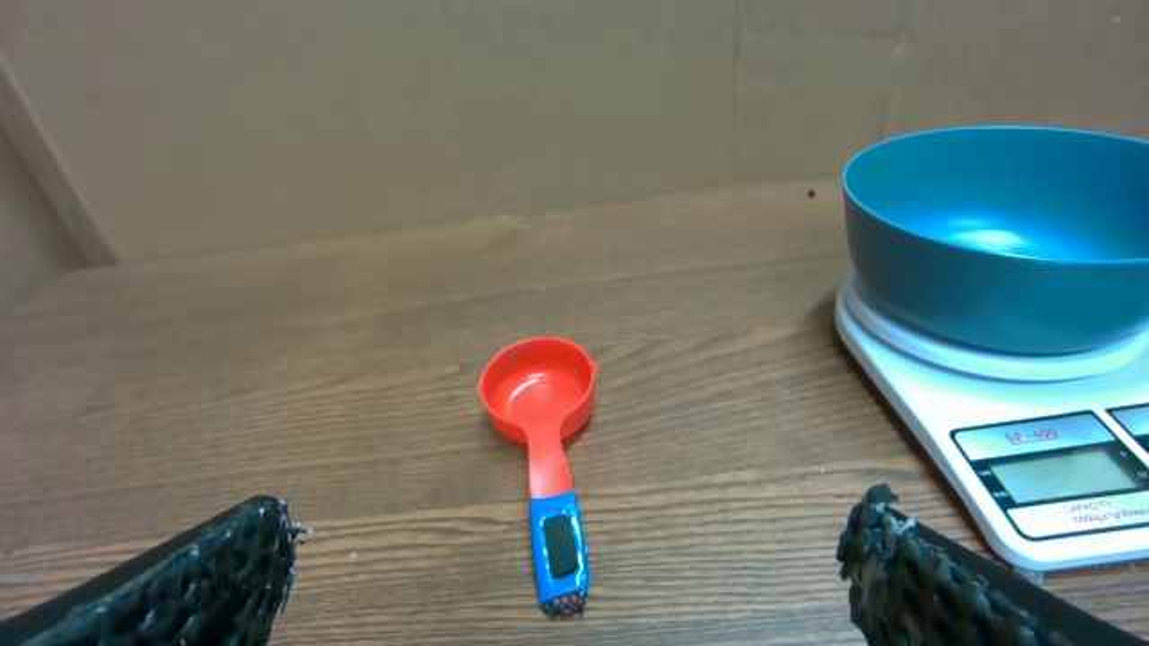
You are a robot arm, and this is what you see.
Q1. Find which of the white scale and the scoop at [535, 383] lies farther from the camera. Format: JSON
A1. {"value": "scoop"}

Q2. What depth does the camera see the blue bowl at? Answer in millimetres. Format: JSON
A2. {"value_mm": 357}

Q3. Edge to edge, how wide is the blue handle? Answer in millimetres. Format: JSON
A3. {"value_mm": 23}

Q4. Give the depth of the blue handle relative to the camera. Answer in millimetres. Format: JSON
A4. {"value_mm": 258}

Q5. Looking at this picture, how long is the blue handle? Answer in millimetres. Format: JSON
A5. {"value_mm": 47}

